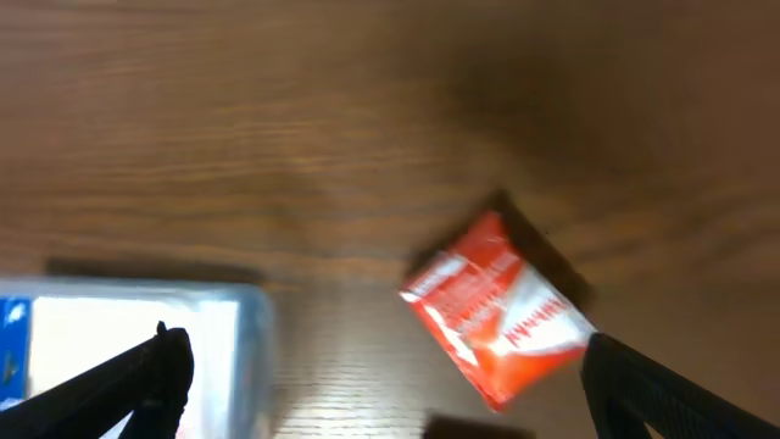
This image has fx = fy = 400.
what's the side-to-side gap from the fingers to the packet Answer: About 0.064 m to the right, I think.
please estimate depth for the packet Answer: The depth is 0.204 m.
